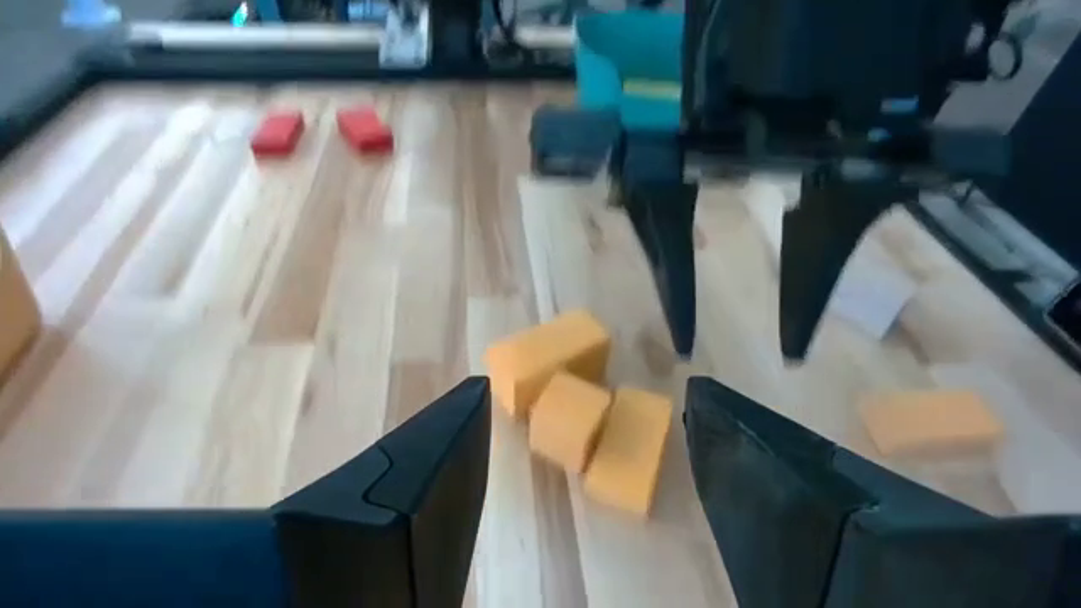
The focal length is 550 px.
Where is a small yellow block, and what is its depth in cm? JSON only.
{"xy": [571, 404], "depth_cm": 25.2}
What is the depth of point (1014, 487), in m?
0.265
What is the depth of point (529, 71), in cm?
59.5
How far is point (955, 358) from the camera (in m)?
0.326
